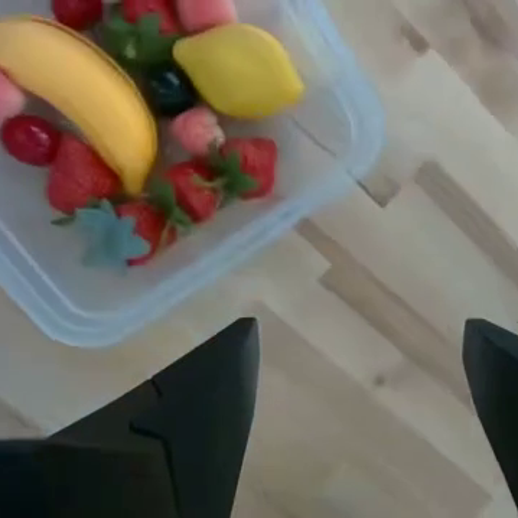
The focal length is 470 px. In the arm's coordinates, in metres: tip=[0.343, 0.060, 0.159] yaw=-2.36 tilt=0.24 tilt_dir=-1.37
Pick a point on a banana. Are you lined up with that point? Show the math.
Banana: pixel (74, 84)
Where the gripper would land: (310, 245)
Error right in the picture ≈ -0.109 m
Error up in the picture ≈ 0.080 m
Picture right, in the arm's axes = (cos(yaw), sin(yaw)) = (cos(-2.36), sin(-2.36)) = (-0.710, -0.704)
Picture up, in the arm's axes = (-sin(yaw), cos(yaw)) = (0.704, -0.710)
Move = error right * picture right + error up * picture up = -0.109 * (-0.710, -0.704) + 0.080 * (0.704, -0.710) = (0.134, 0.020) m
New position = tip + move = (0.343, 0.060) + (0.134, 0.020) = (0.477, 0.080) m
Length of the move = sqrt(0.134^2 + 0.020^2) = 0.135 m
Lined up (within 0.02 m)? 0.135 >= 0.02, so no
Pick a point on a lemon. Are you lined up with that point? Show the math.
Lemon: pixel (238, 65)
Where the gripper would land: (310, 245)
Error right in the picture ≈ -0.036 m
Error up in the picture ≈ 0.090 m
Picture right, in the arm's axes = (cos(yaw), sin(yaw)) = (cos(-2.36), sin(-2.36)) = (-0.710, -0.704)
Picture up, in the arm's axes = (-sin(yaw), cos(yaw)) = (0.704, -0.710)
Move = error right * picture right + error up * picture up = -0.036 * (-0.710, -0.704) + 0.090 * (0.704, -0.710) = (0.089, -0.039) m
New position = tip + move = (0.343, 0.060) + (0.089, -0.039) = (0.432, 0.021) m
Length of the move = sqrt(0.089^2 + (-0.039)^2) = 0.097 m
Lined up (within 0.02 m)? 0.097 >= 0.02, so no
